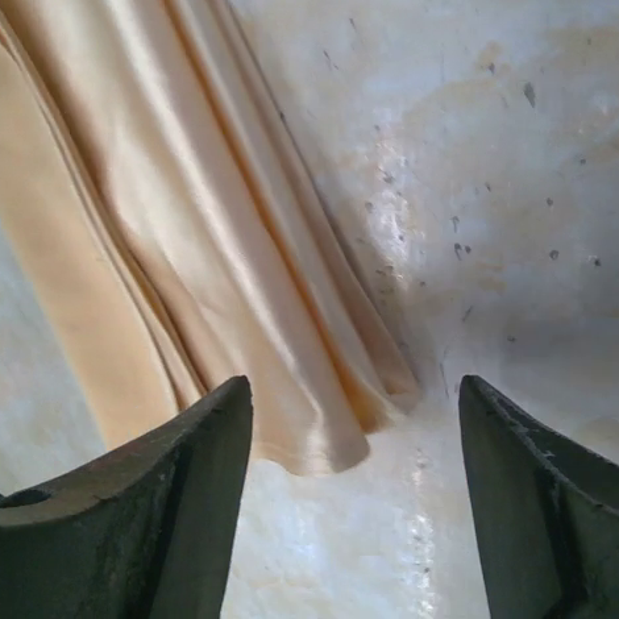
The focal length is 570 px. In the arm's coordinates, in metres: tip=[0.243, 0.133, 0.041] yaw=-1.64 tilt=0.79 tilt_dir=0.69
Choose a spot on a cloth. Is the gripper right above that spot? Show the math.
Cloth: pixel (92, 84)
Spot straight below the gripper: (407, 352)
Error right in the picture: about -0.121 m
Error up in the picture: about 0.076 m
Picture right, in the arm's axes = (cos(yaw), sin(yaw)) = (cos(-1.64), sin(-1.64)) = (-0.069, -0.998)
Picture up, in the arm's axes = (-sin(yaw), cos(yaw)) = (0.998, -0.069)
Move = error right * picture right + error up * picture up = -0.121 * (-0.069, -0.998) + 0.076 * (0.998, -0.069) = (0.084, 0.116) m
New position = tip + move = (0.243, 0.133) + (0.084, 0.116) = (0.327, 0.249) m
Length of the move = sqrt(0.084^2 + 0.116^2) = 0.143 m
Lined up (within 0.02 m)? 0.143 >= 0.02, so no
